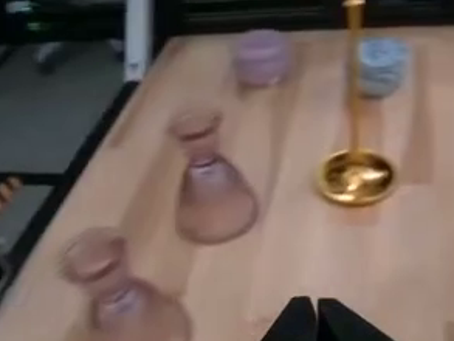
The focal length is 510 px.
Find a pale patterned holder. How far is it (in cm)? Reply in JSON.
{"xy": [264, 50], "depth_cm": 51.0}
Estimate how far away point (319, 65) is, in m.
0.55
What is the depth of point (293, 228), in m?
0.39
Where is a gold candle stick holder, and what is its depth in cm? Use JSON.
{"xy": [357, 177], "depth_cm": 41.0}
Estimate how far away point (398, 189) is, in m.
0.40
